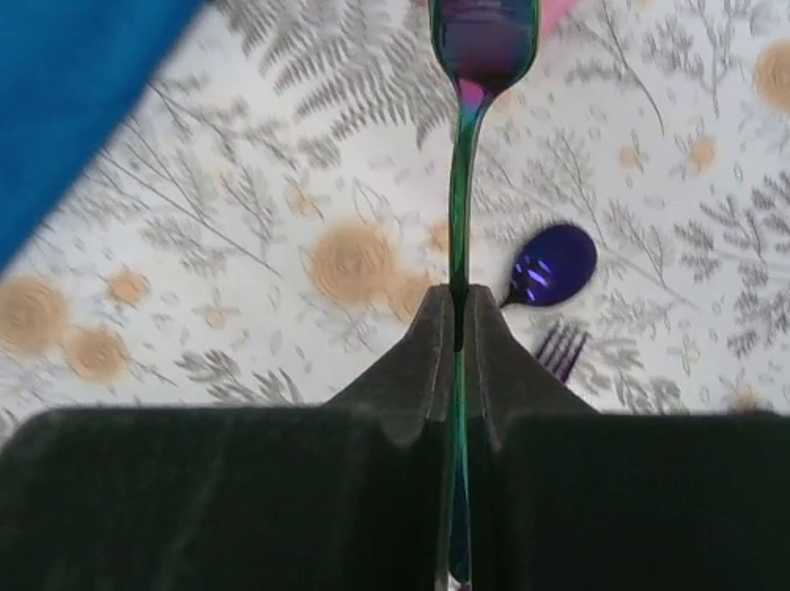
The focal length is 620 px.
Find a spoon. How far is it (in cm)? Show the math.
Location: (556, 261)
Endpoints: (513, 265), (595, 265)
Span in pixels = 595 - 513 = 82 px
Real span ≈ 4.5 cm
Distance = focal length * real span / span in pixels = 620 * 4.5 / 82 = 34.0 cm
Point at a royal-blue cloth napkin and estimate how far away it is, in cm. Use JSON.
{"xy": [66, 41], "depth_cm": 30.3}
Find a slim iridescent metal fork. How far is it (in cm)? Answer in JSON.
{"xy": [483, 8], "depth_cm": 11.5}
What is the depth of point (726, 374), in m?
0.344
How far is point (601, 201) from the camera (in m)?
0.340
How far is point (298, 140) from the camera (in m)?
0.329
